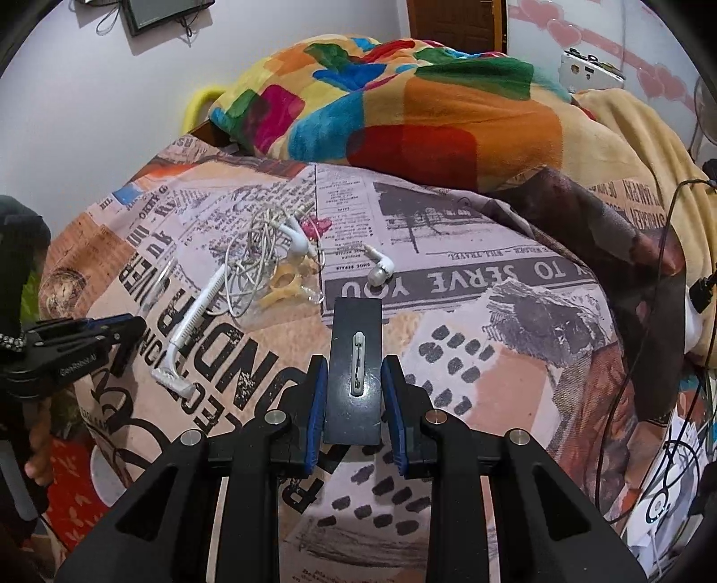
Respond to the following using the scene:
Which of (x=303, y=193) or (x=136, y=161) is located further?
(x=136, y=161)

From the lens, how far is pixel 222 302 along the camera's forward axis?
0.194 meters

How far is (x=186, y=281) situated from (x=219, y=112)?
0.584m

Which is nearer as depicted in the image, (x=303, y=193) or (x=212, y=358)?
(x=212, y=358)

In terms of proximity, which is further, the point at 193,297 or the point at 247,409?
the point at 193,297

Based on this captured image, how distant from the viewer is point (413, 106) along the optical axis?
25.9cm

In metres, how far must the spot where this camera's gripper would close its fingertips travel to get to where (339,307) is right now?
0.035

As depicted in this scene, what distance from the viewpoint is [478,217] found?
0.668 ft

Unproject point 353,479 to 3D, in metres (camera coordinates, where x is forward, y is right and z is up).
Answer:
(0.118, 0.001, -0.092)

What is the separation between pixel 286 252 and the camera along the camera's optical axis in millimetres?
210

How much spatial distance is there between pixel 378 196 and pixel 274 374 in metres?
0.170

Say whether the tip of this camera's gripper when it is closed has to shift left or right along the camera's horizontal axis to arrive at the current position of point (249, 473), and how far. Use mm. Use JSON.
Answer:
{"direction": "left", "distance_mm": 26}

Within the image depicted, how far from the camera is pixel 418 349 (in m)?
0.152

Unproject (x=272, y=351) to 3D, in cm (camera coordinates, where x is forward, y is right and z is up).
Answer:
(16.6, -4.9, -3.4)

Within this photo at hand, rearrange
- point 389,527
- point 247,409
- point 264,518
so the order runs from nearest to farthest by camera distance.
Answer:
point 264,518
point 389,527
point 247,409

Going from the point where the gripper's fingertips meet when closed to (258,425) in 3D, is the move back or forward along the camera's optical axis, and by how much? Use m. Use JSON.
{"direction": "back", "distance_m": 0.055}

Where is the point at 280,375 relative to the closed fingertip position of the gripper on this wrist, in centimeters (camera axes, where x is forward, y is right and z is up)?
(2.7, -4.3, -1.0)

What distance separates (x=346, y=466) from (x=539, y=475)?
98 millimetres

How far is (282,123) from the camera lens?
17.71 inches

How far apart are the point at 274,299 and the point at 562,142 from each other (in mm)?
312

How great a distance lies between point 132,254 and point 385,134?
1.151 feet

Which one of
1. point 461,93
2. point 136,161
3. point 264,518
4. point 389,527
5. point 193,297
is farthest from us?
point 136,161

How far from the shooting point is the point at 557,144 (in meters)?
0.188

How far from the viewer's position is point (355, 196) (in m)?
0.236

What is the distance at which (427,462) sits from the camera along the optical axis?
65 mm

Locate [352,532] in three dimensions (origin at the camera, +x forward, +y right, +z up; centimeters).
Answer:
(10.1, 0.1, -11.8)

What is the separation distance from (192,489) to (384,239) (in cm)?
19.0
